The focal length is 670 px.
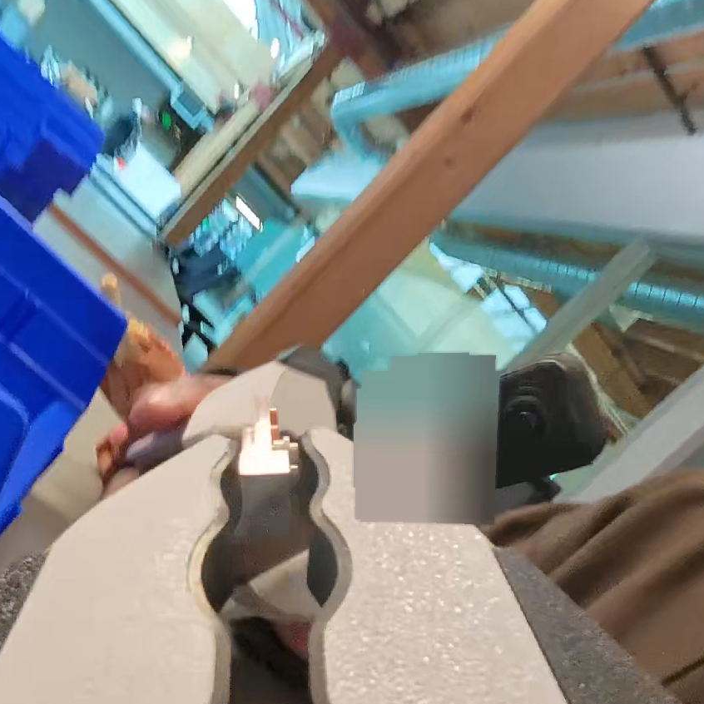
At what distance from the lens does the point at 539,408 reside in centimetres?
26.2

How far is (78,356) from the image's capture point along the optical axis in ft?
1.145

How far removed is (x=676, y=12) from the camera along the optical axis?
2.742m

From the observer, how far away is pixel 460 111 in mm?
1876
